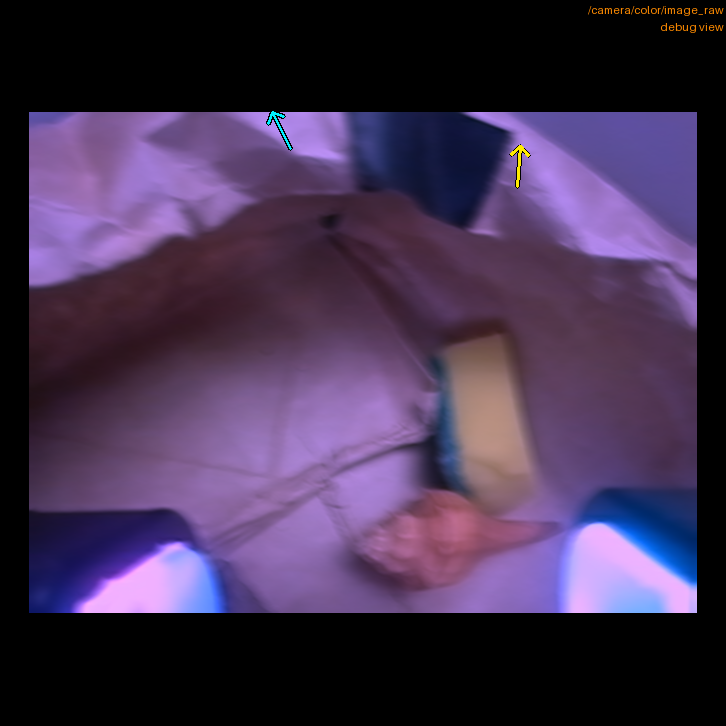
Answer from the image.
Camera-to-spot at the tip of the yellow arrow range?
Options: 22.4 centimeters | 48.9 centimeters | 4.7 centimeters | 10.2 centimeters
10.2 centimeters
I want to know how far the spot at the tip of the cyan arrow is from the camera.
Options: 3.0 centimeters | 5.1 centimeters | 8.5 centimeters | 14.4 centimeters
8.5 centimeters
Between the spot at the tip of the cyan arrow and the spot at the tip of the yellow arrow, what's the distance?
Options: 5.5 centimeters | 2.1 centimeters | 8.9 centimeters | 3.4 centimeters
5.5 centimeters
